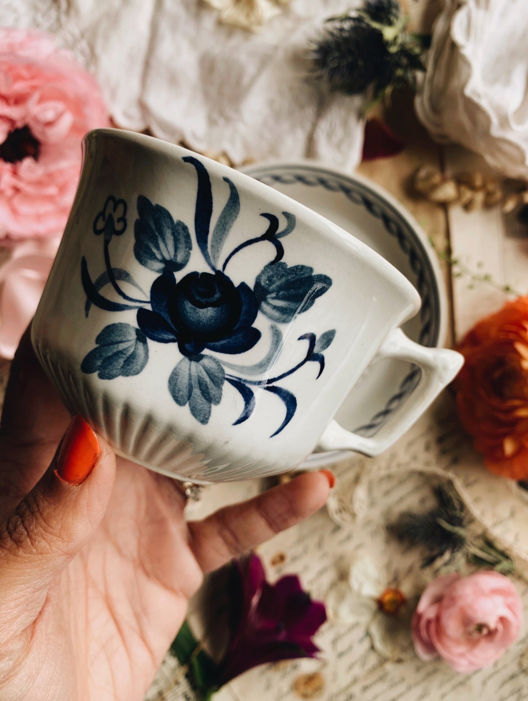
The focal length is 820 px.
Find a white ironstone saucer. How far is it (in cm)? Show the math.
Location: (397, 250)
Edge pixels: (347, 174), (397, 406)
Size in the image = √((397 - 347)² + (406 - 174)²) = 237 px
Real size ≈ 8.4 cm
Depth = focal length · real size / size in the image = 820 · 8.4 / 237 = 29.1 cm
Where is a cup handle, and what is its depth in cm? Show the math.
Location: (409, 410)
Edge pixels: (349, 449), (444, 348)
Size in the image = √((444 - 349)² + (449 - 348)²) = 139 px
Real size ≈ 3.7 cm
Depth = focal length · real size / size in the image = 820 · 3.7 / 139 = 21.8 cm
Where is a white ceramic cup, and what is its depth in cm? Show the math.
Location: (218, 318)
Edge pixels: (60, 245), (418, 413)
Size in the image = √((418 - 60)² + (413 - 245)²) = 395 px
Real size ≈ 9.2 cm
Depth = focal length · real size / size in the image = 820 · 9.2 / 395 = 19.1 cm
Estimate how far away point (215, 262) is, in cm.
18.5
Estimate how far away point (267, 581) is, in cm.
30.2
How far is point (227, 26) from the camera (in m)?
0.297
